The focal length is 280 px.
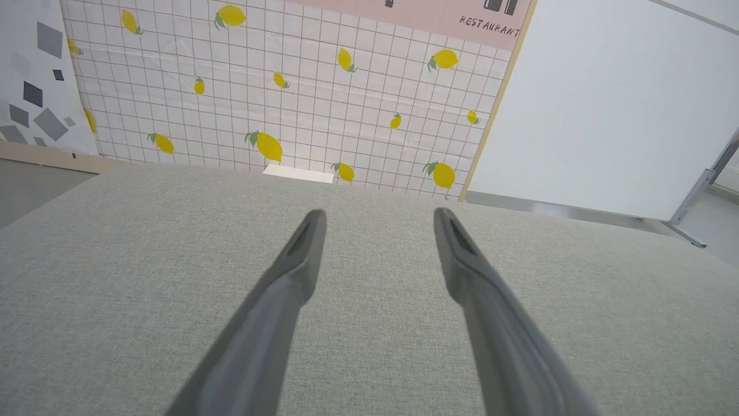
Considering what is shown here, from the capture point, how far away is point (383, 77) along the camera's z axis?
0.82 m

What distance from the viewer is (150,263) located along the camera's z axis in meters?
0.24

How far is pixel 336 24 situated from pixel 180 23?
1.367ft

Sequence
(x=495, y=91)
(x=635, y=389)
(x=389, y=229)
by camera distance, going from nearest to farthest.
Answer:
(x=635, y=389)
(x=389, y=229)
(x=495, y=91)

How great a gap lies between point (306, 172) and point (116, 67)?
0.62 m

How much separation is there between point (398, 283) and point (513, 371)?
21.9cm

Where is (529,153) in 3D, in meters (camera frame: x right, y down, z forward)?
(0.655, -0.173, 1.122)

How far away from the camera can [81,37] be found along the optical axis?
740 mm

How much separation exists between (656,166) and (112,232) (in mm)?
1752

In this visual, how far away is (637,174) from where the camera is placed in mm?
1174

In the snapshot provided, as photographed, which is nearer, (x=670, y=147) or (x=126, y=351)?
(x=126, y=351)

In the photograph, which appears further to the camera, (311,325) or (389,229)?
(389,229)

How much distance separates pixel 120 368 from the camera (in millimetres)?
170

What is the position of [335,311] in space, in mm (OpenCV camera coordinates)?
(-26, 95, 231)

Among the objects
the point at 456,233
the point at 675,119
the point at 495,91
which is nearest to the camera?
the point at 456,233

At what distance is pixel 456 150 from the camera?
3.034 feet

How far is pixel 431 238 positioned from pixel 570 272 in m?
0.17

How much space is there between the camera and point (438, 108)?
85.9 centimetres

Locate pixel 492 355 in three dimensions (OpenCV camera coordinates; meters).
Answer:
(0.028, 0.035, 0.062)

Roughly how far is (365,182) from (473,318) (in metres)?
0.90

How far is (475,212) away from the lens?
44.0 centimetres

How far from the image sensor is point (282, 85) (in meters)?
0.82

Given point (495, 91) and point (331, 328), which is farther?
point (495, 91)
